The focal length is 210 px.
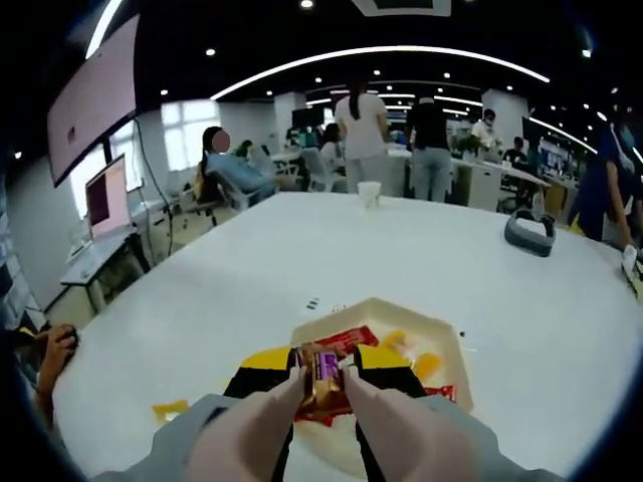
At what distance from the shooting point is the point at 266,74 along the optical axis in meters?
3.065

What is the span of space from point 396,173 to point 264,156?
163.6 centimetres

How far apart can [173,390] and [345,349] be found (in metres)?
0.241

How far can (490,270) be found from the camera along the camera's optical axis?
337 millimetres

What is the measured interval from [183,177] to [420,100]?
456.7 centimetres

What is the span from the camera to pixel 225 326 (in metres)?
0.289

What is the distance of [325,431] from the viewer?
0.150m

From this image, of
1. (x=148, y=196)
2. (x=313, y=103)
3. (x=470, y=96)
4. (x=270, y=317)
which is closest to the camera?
(x=270, y=317)

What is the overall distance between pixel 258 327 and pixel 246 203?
153.1 centimetres

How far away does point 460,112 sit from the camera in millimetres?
4230

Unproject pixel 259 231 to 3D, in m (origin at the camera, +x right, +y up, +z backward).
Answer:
(-0.188, 0.050, -0.591)

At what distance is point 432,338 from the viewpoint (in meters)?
0.222

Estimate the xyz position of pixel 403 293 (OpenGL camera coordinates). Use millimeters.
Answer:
(127, -73, -324)

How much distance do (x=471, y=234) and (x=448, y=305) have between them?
0.302m

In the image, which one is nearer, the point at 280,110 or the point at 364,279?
the point at 364,279

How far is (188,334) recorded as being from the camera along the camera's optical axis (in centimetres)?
27.1

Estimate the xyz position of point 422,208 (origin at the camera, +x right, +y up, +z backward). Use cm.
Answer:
(32.3, 13.5, -64.6)

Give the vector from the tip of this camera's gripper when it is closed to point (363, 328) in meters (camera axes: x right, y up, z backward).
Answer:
(0.037, -0.046, -0.125)

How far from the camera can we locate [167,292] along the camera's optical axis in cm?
36.7

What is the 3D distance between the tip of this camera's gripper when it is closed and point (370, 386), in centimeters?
6.4

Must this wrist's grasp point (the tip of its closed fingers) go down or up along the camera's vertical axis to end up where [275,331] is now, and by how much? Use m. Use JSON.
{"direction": "down", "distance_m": 0.063}

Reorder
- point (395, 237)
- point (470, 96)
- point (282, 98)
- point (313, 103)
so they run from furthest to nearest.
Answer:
point (313, 103), point (282, 98), point (470, 96), point (395, 237)

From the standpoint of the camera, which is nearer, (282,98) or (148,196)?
(148,196)

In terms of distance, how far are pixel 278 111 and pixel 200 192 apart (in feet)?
14.241

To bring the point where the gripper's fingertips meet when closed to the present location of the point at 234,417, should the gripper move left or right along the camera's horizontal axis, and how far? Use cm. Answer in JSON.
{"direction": "left", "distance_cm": 3.6}

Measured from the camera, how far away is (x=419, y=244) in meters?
0.453
